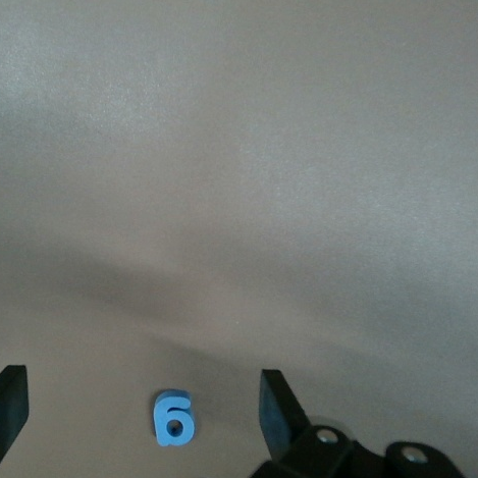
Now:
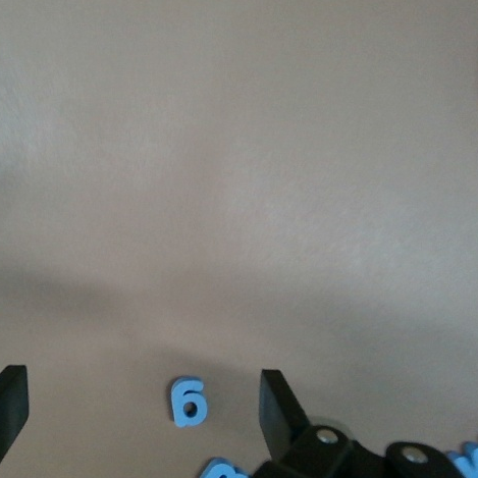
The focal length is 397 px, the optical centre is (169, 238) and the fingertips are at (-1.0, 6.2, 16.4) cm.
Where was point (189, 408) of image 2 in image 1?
[174, 425]
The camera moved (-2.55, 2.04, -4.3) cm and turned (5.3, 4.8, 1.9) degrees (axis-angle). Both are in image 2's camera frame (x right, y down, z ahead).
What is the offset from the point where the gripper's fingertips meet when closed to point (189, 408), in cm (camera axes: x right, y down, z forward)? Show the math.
Same point in image 1: (174, 425)
Lens distortion: small
Corrected for the turn = (174, 425) rotated by (-5.3, -4.8, -1.9) degrees = (147, 473)
Disparity in y = 473 − 408 = 65 px
Pixels from centre = 473 − 238 = 235 px
Depth = (focal length × move down − pixels from centre × move ahead) / disparity = (397 × 2.04 − 235 × (-4.3)) / 65 = (809.88 − (-1010.5)) / 65 = 1820.38 / 65 = 28.0 cm
Right of the camera = (x − centre x) × depth / focal length = (189 − 169) × 28.0 / 397 = 1.4 cm
Down from the camera = (y − centre y) × depth / focal length = (408 − 238) × 28.0 / 397 = 12.0 cm
From the fingertips = (right, down, depth) − fingertips = (1.4, 12.0, 28.0) − (-1.0, 6.2, 16.4) = (2.4, 5.8, 11.6) cm
Is that point where the fingertips would close? no
